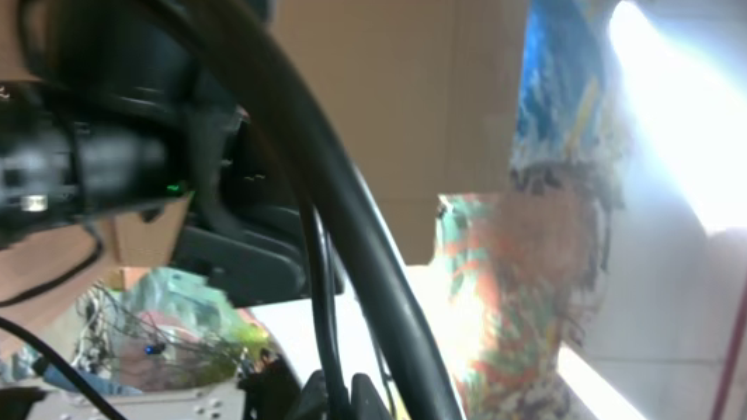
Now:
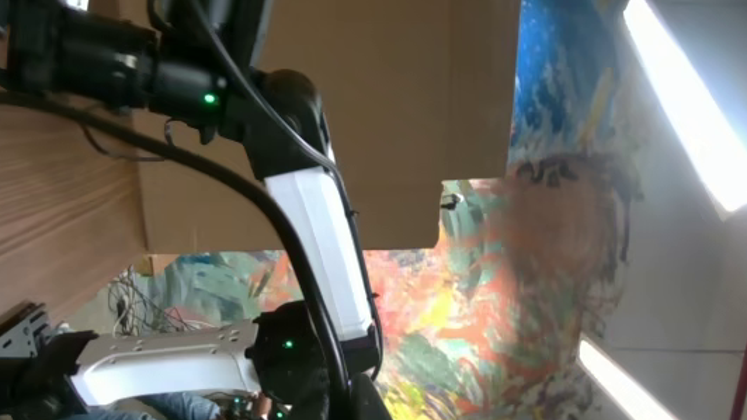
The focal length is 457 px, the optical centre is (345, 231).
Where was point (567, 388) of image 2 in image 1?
[546, 396]
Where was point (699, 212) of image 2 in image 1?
[680, 224]
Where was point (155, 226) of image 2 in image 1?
[127, 238]
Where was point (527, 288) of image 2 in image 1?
[509, 296]
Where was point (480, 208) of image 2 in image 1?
[465, 215]
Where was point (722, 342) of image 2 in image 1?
[700, 350]
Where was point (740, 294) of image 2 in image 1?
[718, 306]
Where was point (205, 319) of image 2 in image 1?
[180, 324]
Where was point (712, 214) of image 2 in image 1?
[694, 224]
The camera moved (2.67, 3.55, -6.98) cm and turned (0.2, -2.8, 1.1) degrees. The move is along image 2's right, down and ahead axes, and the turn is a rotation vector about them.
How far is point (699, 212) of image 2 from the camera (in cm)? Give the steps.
Same point in image 1: (680, 224)
Lens distortion: small
With the camera's turn undone = (680, 224) rotated by (-0.2, 2.8, -1.1) degrees = (715, 218)
Parallax in x = 715 - 699 = 16 px
Pixels from centre = 715 - 345 = 370 px
Depth = (focal length * move right - pixels from centre * move ahead) / parallax = (457 * 2.67 - 370 * (-6.98)) / 16 = (1220.19 - (-2582.6)) / 16 = 3802.79 / 16 = 237.7 cm
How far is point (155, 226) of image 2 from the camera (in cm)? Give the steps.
Same point in image 1: (127, 238)
Lens distortion: small
With the camera's turn undone = (127, 238) rotated by (-0.2, 2.8, -1.1) degrees = (154, 243)
Parallax in y = 243 - 226 = 17 px
Pixels from centre = 243 - 231 = 12 px
Depth = (focal length * move down - pixels from centre * move ahead) / parallax = (457 * 3.55 - 12 * (-6.98)) / 17 = (1622.35 - (-83.76)) / 17 = 1706.11 / 17 = 100.4 cm
